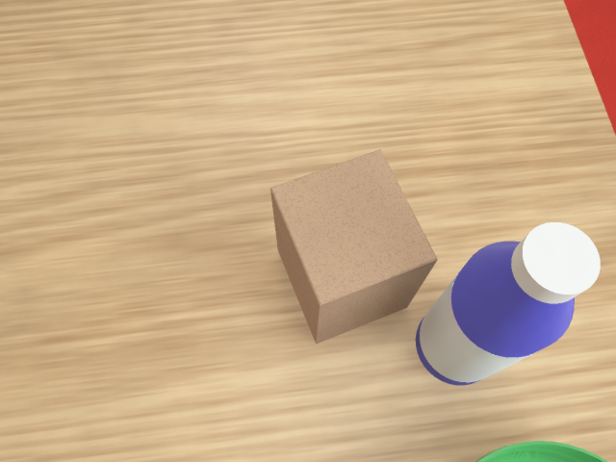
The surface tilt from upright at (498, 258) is 23°.
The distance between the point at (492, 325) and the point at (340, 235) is 9 cm.
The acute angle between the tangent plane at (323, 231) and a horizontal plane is 0°.
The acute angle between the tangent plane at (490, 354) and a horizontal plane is 90°.
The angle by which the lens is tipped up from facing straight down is 23°.
